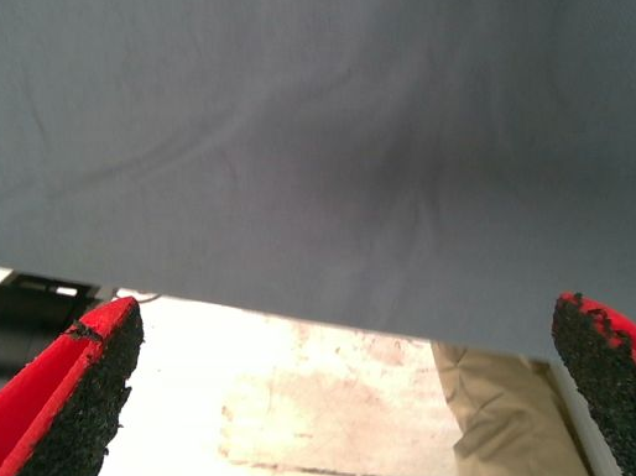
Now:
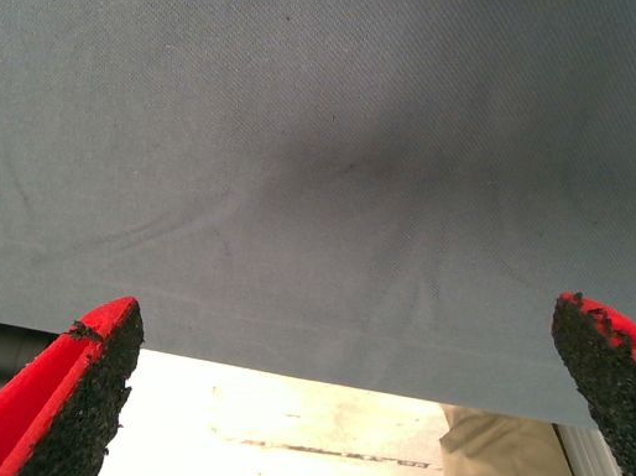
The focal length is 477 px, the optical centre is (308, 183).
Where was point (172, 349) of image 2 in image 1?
[182, 292]
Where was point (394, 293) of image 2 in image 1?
[396, 216]
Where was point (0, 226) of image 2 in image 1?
[17, 159]
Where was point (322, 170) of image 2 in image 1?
[321, 80]
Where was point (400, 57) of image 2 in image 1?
out of view
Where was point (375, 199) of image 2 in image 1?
[373, 110]
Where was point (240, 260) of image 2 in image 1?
[246, 185]
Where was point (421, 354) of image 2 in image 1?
[426, 285]
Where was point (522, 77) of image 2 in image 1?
out of view
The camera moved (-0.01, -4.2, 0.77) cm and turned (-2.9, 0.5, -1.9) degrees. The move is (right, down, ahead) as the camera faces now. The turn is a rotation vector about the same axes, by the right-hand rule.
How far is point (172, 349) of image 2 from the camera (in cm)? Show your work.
Same point in image 1: (182, 292)
Lens distortion: small
Corrected for the turn = (182, 292) rotated by (2.9, -0.5, 1.9) degrees = (176, 263)
Parallax in y = 263 - 349 = -86 px
Pixels from centre = 263 - 183 = 80 px
Depth = (focal length * move down - pixels from centre * move ahead) / parallax = (477 * (-4.2) - 80 * 0.77) / (-86) = (-2003.4 - 61.6) / (-86) = -2065 / (-86) = 24.0 cm
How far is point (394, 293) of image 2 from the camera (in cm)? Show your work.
Same point in image 1: (396, 216)
Lens distortion: small
Corrected for the turn = (396, 216) rotated by (2.9, -0.5, 1.9) degrees = (391, 195)
Parallax in y = 195 - 293 = -98 px
Pixels from centre = 195 - 183 = 12 px
Depth = (focal length * move down - pixels from centre * move ahead) / parallax = (477 * (-4.2) - 12 * 0.77) / (-98) = (-2003.4 - 9.24) / (-98) = -2012.64 / (-98) = 20.5 cm
